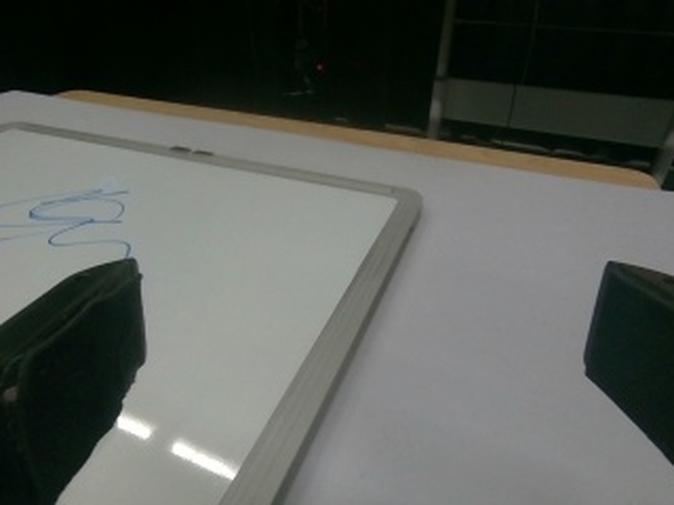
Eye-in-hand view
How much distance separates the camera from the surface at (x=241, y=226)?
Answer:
12.3 inches
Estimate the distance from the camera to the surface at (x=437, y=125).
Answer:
69.3 inches
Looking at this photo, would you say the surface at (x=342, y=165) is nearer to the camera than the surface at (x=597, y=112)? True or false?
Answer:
True
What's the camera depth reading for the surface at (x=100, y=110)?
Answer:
21.4 inches
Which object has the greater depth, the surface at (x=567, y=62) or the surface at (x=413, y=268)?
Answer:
The surface at (x=567, y=62)
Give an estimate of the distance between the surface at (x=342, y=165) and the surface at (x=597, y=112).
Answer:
58.3 inches
